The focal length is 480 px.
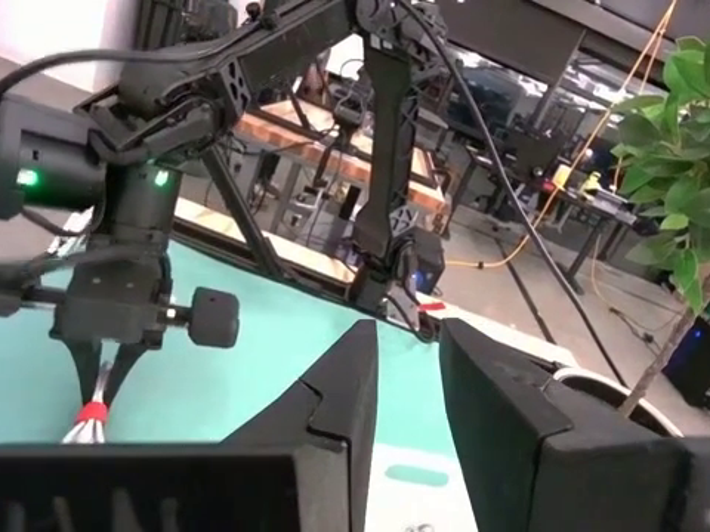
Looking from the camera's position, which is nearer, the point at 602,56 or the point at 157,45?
the point at 157,45

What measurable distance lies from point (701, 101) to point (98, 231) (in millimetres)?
418

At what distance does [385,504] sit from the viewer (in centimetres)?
36.0

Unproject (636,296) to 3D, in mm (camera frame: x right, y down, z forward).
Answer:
(2652, 286, 4388)

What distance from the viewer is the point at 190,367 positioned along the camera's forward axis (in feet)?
1.56

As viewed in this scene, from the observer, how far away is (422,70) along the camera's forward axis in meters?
0.48

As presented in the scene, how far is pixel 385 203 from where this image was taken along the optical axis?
589 millimetres

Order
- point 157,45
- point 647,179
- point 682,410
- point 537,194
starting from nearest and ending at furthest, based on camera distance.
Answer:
point 647,179
point 157,45
point 682,410
point 537,194

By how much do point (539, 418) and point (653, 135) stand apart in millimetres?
366

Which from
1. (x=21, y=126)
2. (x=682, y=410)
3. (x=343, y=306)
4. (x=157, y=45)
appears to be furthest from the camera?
(x=682, y=410)

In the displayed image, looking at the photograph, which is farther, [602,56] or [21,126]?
[602,56]

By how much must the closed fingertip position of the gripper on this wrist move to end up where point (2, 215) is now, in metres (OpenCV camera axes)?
(-0.224, -0.048, 0.181)

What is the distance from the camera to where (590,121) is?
3.88 meters

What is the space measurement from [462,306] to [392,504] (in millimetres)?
2611

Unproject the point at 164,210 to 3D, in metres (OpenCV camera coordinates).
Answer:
(-0.139, -0.041, 0.356)

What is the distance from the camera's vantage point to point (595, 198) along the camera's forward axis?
3973 millimetres

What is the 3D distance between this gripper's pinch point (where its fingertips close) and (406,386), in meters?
0.48

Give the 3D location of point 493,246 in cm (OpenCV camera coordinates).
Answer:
(121.1, -17.5, 415.2)

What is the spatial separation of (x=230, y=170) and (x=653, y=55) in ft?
14.09

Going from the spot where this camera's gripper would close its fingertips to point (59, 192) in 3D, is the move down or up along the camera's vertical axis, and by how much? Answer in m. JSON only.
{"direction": "up", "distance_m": 0.063}

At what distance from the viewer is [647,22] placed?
3650 mm

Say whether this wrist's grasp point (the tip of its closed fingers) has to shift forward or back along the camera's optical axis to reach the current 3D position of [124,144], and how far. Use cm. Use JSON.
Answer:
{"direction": "forward", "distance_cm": 20.7}

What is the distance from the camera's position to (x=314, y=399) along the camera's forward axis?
6.8cm

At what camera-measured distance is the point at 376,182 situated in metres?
0.58

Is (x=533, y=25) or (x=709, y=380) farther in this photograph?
(x=533, y=25)

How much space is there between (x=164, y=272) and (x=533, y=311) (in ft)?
10.44

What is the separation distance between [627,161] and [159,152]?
13.94 inches
